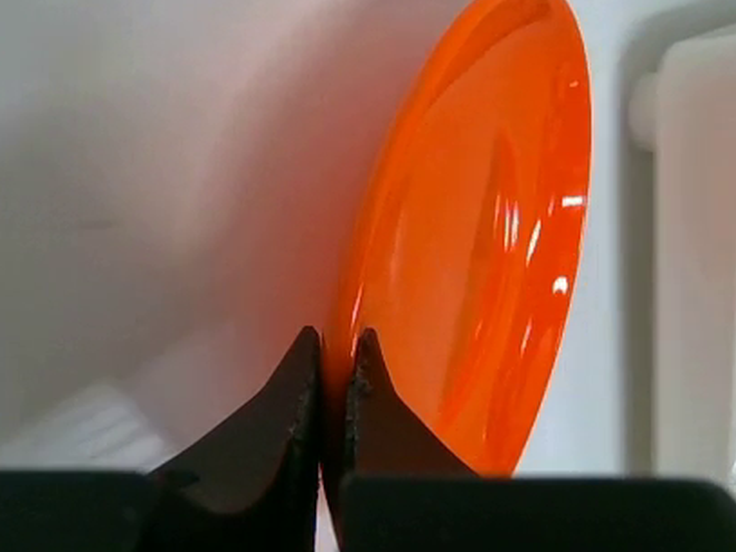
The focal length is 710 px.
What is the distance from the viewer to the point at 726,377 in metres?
0.26

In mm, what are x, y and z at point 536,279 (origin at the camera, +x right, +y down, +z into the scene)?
(53, 1, 225)

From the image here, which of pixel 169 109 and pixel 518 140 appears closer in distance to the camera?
pixel 169 109

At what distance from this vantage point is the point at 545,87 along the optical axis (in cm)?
20.6

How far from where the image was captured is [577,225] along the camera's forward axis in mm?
227

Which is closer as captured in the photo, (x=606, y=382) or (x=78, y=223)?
(x=78, y=223)

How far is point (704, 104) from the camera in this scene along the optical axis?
23.5cm

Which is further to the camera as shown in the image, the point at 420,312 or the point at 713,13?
the point at 713,13

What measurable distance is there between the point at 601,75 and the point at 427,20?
0.293 ft

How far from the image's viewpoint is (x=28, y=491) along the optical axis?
34 mm

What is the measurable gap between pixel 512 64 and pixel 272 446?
0.14 metres

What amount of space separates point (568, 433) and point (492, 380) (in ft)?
0.24

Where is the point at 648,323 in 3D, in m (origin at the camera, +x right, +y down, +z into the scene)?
(0.121, 0.020, 0.305)

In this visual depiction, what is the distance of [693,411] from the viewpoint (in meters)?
0.28

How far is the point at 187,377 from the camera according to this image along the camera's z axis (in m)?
0.16

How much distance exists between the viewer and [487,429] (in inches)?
8.57

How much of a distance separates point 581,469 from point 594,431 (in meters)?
0.02

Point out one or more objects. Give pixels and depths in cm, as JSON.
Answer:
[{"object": "orange plate", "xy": [485, 218], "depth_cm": 20.7}]
